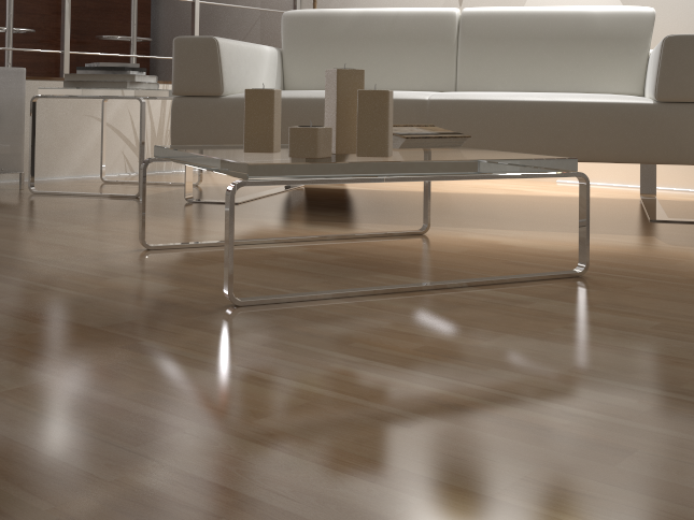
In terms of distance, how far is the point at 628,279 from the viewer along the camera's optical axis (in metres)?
1.98

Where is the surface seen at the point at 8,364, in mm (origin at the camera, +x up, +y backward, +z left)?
(-136, -1338, 457)

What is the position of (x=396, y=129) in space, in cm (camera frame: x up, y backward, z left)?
(31, -226, -12)

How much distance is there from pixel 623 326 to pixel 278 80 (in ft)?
7.60

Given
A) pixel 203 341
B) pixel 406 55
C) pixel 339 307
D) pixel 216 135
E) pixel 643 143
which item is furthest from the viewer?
pixel 406 55

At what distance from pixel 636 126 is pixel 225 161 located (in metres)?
1.50

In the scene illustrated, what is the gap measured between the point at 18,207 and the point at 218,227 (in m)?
0.82

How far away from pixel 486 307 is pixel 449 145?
2.19ft

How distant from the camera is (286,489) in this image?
36.9 inches

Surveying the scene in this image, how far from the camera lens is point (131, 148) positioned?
4503 millimetres

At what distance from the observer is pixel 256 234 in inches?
102

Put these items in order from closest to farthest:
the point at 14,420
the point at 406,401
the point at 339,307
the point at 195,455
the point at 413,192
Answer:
the point at 195,455 < the point at 14,420 < the point at 406,401 < the point at 339,307 < the point at 413,192

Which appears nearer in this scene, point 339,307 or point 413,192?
point 339,307

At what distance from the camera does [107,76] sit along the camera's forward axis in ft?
11.6

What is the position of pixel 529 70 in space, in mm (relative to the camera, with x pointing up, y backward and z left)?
(698, -3430, -681)

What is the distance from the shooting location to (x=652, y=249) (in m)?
2.39

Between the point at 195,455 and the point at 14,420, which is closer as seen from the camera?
the point at 195,455

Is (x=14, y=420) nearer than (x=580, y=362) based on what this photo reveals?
Yes

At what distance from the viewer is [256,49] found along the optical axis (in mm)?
3433

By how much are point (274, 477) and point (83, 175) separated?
3590 millimetres

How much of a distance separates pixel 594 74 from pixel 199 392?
2.55 m

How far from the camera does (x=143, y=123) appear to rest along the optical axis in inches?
136

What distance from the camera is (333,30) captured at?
364cm
